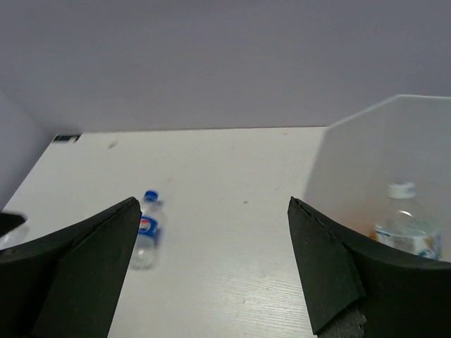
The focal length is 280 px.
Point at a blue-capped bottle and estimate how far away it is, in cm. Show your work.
Position in the image: (152, 227)
Edge pixels: (142, 268), (156, 192)
Size in pixels = √((156 - 142)² + (268 - 192)²) = 77 px
True size ≈ 16.5 cm
Depth = focal length × true size / size in pixels = 280 × 16.5 / 77 = 60.0 cm
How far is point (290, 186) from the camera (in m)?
0.581
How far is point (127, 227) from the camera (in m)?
0.131
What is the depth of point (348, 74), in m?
0.532
